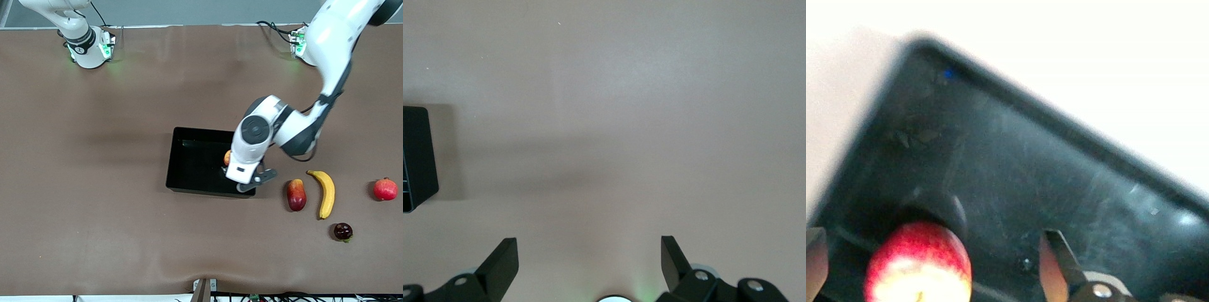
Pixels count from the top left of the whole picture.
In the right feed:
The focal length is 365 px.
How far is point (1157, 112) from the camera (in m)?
0.284
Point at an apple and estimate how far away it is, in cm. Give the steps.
Position in the image: (920, 277)
Endpoints: (865, 277), (971, 277)
Size in the image = 971 - 865 = 106 px
True size ~ 7.2 cm
Depth = focal length * true size / size in the image = 365 * 7.2 / 106 = 24.8 cm
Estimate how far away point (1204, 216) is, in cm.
29.3
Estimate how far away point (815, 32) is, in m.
0.278
